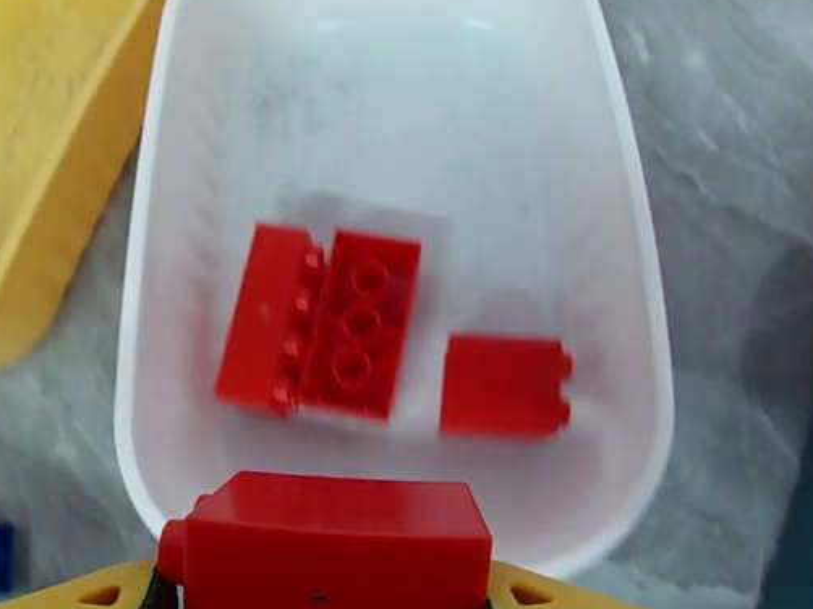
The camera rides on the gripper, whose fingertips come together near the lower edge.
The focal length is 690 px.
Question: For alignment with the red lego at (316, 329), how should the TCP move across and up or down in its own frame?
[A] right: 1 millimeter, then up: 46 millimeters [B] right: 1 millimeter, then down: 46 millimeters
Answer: B

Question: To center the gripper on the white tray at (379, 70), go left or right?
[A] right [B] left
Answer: A

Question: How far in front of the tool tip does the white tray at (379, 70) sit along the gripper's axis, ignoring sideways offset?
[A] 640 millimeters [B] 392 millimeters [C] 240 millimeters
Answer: C

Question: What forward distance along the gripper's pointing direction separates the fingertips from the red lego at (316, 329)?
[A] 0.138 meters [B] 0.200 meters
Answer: A

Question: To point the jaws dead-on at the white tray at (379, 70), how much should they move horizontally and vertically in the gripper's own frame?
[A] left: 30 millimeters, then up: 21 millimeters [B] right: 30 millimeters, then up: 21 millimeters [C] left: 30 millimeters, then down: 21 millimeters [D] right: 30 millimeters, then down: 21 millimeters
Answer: B

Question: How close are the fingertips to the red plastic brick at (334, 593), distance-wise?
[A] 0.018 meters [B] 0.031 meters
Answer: A

